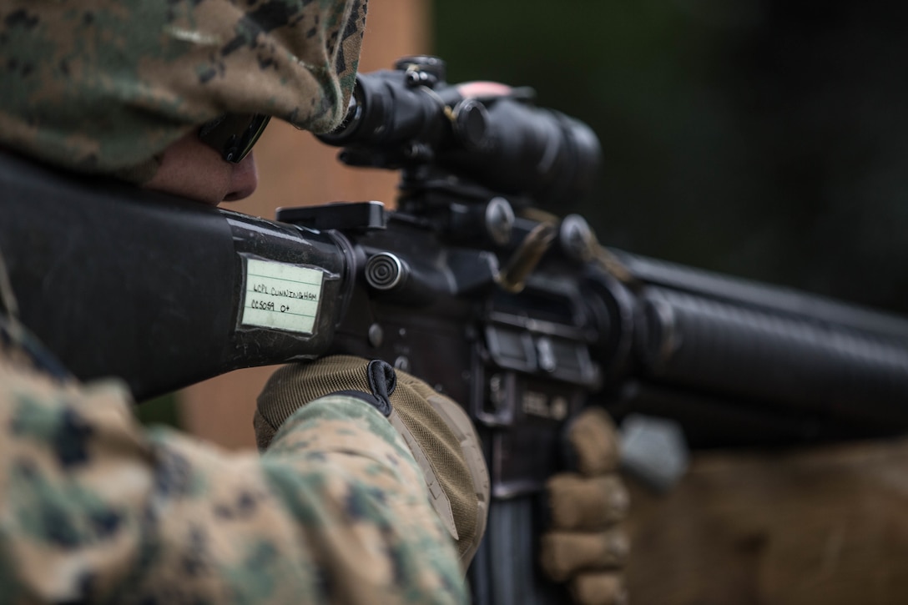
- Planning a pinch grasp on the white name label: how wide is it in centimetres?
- Maybe 3 cm.
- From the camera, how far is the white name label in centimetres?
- It's 61 cm away.
